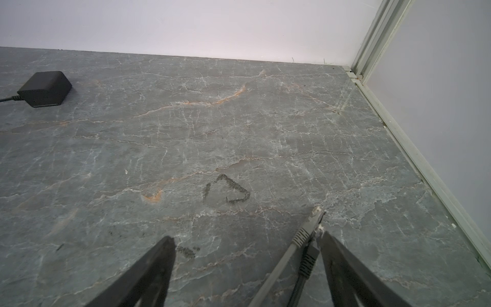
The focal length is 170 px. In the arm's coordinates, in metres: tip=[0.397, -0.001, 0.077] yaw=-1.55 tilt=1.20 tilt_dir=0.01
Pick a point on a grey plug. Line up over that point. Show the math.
Grey plug: at (316, 216)
Going straight down, the gripper lands at: (244, 268)
Error right in the picture: about 0.069 m
Error up in the picture: about 0.039 m
Picture right, in the arm's axes = (cos(yaw), sin(yaw)) = (cos(-1.55), sin(-1.55)) = (0.021, -1.000)
Picture up, in the arm's axes = (-sin(yaw), cos(yaw)) = (1.000, 0.021)
Move = error right * picture right + error up * picture up = 0.069 * (0.021, -1.000) + 0.039 * (1.000, 0.021) = (0.040, -0.068) m
Target = tip + move = (0.397, -0.001) + (0.040, -0.068) = (0.437, -0.069) m
Length of the move = sqrt(0.040^2 + (-0.068)^2) = 0.079 m
Already lined up (within 0.02 m)? 0.079 >= 0.02, so no
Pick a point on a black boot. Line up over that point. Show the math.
Black boot: at (308, 261)
Going straight down, the gripper lands at: (244, 268)
Error right in the picture: about 0.052 m
Error up in the picture: about 0.003 m
Picture right, in the arm's axes = (cos(yaw), sin(yaw)) = (cos(-1.55), sin(-1.55)) = (0.021, -1.000)
Picture up, in the arm's axes = (-sin(yaw), cos(yaw)) = (1.000, 0.021)
Move = error right * picture right + error up * picture up = 0.052 * (0.021, -1.000) + 0.003 * (1.000, 0.021) = (0.004, -0.052) m
Target = tip + move = (0.397, -0.001) + (0.004, -0.052) = (0.401, -0.053) m
Length of the move = sqrt(0.004^2 + (-0.052)^2) = 0.052 m
Already lined up (within 0.02 m)? 0.052 >= 0.02, so no
